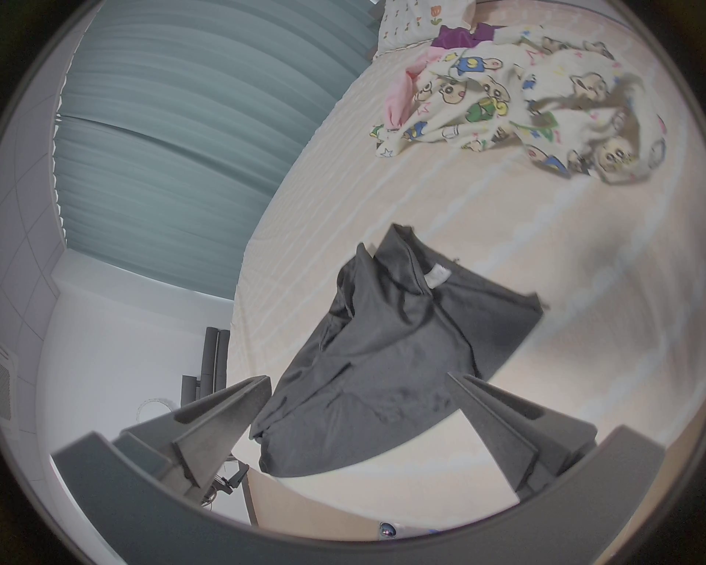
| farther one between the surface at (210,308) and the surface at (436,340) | The surface at (210,308). |
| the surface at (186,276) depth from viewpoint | 71.9 inches. |
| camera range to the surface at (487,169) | 6.7 inches. |
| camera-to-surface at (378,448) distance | 7.0 inches. |
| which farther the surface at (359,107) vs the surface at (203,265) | The surface at (203,265). |
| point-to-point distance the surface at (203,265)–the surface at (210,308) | 25.2 inches. |
